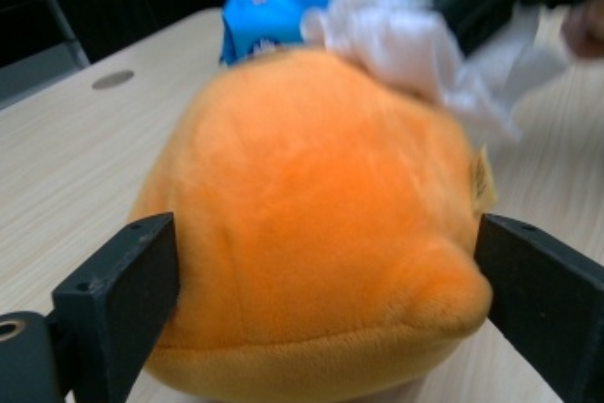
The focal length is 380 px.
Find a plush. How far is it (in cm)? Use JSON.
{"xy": [311, 176], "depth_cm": 11.1}
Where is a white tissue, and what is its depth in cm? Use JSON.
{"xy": [389, 35], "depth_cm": 12.8}
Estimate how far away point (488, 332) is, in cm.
14.6
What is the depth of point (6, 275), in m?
0.218
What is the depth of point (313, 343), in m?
0.092
